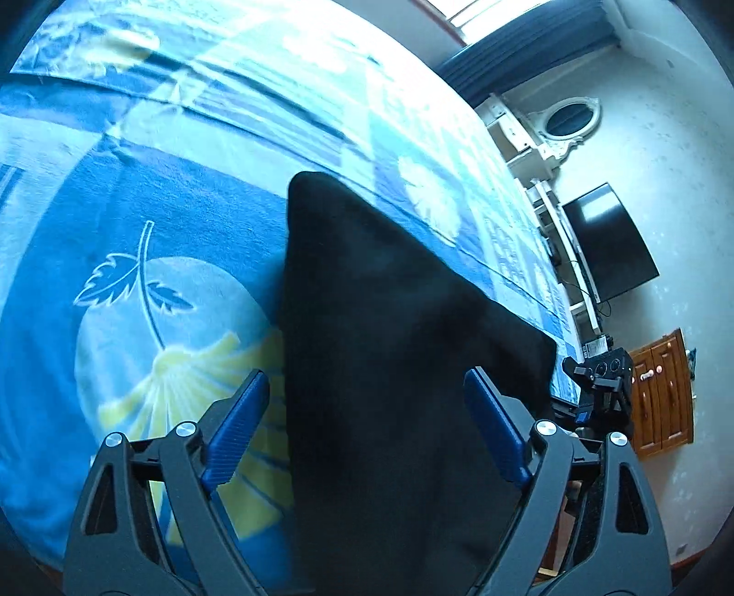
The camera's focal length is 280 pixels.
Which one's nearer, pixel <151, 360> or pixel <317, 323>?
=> Pixel <151, 360>.
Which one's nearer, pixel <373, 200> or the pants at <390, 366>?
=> The pants at <390, 366>.
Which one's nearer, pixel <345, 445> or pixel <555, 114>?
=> Pixel <345, 445>.
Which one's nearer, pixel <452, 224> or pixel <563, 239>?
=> Pixel <452, 224>.
